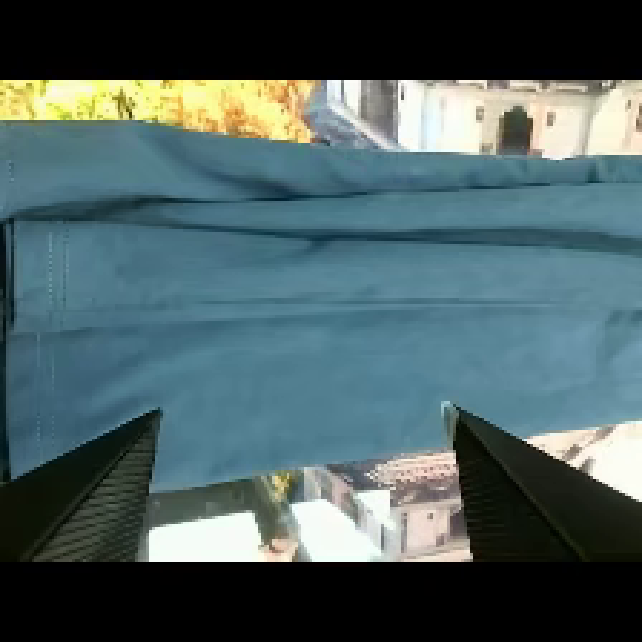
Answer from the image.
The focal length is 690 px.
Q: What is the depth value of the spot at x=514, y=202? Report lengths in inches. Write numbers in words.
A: Thirteen inches.
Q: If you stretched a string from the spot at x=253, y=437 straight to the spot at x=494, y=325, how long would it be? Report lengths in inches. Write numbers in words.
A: Six inches.
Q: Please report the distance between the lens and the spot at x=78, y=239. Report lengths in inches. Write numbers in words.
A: Eleven inches.
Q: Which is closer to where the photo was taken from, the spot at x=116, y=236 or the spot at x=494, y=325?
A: The spot at x=116, y=236.
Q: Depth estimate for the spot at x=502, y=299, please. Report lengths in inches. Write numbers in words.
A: Fifteen inches.
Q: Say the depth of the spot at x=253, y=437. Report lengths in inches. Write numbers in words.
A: Fourteen inches.
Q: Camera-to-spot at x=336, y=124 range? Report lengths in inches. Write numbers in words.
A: Thirteen inches.
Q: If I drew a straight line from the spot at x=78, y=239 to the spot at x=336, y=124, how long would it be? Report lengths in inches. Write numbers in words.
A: Five inches.
